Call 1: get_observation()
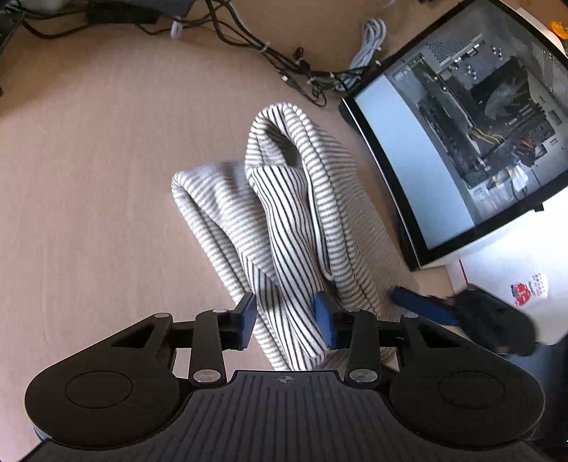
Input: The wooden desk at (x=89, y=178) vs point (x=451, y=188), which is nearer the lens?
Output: The wooden desk at (x=89, y=178) is nearer.
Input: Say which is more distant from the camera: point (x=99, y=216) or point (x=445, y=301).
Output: Point (x=445, y=301).
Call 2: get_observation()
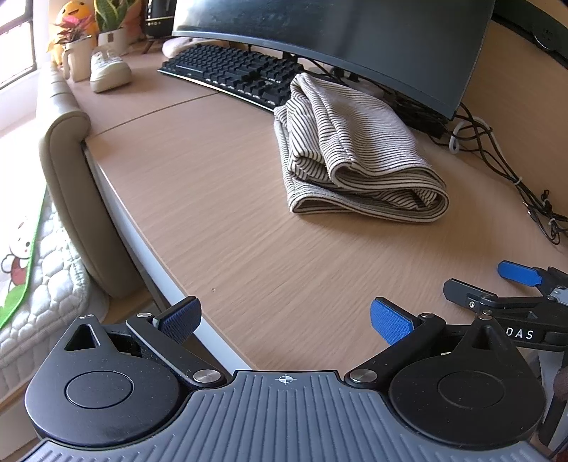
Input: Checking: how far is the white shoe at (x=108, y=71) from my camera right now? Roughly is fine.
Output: Its depth is about 14 in.
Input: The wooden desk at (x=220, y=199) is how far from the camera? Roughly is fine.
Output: Depth: 10 in.
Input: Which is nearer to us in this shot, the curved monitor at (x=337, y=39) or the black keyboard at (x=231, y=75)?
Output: The curved monitor.
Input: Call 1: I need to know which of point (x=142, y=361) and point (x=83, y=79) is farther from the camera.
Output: Point (x=83, y=79) is the farther one.
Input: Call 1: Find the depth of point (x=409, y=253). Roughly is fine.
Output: 15 in or so.
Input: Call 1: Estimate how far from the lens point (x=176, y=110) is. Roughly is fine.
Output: 9 in or so.
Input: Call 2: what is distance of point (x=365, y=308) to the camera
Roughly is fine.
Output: The depth is 8 in.
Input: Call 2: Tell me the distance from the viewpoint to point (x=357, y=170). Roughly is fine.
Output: 8 in from the camera.
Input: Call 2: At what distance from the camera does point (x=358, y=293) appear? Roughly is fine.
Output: Roughly 8 in from the viewpoint.
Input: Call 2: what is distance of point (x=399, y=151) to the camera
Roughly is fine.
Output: Somewhere near 9 in.
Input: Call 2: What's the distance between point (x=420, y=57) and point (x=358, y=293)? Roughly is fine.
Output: It comes to 12 in.
